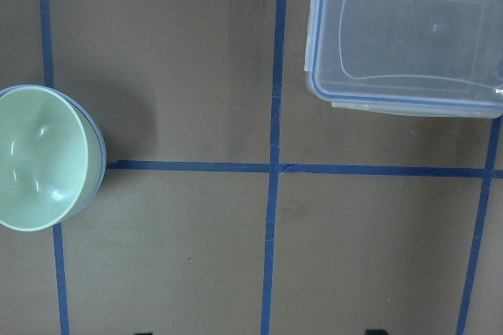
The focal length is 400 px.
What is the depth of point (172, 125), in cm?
43.4
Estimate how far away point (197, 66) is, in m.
0.420
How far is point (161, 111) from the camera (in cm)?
43.1
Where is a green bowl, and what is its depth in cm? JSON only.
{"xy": [30, 157], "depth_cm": 43.2}
